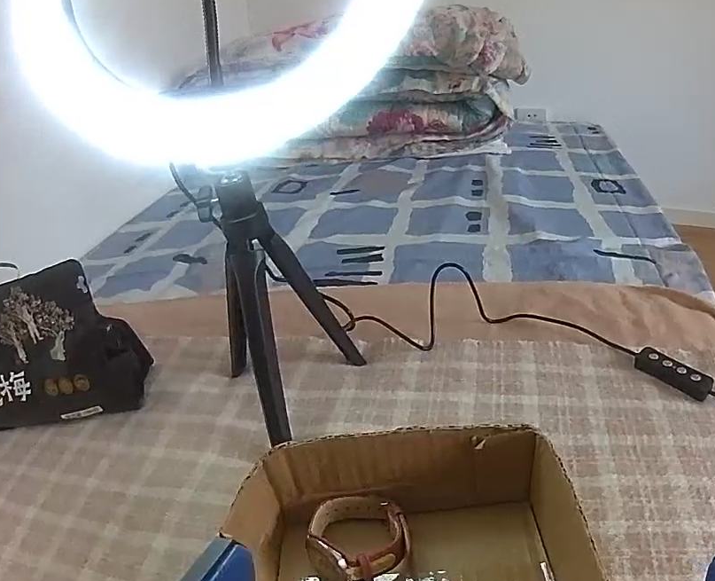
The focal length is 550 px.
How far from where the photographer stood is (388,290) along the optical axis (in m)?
0.572

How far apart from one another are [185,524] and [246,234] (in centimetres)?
19.8

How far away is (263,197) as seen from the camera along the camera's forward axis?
3.278ft

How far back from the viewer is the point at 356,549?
29.0 centimetres

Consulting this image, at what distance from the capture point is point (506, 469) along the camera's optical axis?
291mm

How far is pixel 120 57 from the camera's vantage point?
3.270ft

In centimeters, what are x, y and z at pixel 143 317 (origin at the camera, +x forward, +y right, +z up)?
(61.5, -25.5, -2.3)

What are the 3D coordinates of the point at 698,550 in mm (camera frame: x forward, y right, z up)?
(243, 194, -147)

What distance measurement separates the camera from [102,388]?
1.447 ft

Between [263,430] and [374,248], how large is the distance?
360 mm

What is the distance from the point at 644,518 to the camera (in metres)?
0.273

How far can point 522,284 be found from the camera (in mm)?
555

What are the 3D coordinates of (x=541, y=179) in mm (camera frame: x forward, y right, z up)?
(944, 325, 210)

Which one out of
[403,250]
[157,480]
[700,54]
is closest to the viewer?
[157,480]

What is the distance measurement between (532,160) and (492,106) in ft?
0.459

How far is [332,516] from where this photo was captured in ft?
0.999

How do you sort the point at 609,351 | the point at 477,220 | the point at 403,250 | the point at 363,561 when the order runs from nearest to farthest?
the point at 363,561
the point at 609,351
the point at 403,250
the point at 477,220

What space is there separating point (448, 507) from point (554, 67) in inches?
55.70

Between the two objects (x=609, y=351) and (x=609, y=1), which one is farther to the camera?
(x=609, y=1)

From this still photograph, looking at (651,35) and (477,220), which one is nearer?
(477,220)

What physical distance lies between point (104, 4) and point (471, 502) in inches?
43.84

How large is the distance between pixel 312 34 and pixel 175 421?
34.55 inches

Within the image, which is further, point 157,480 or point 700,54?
point 700,54
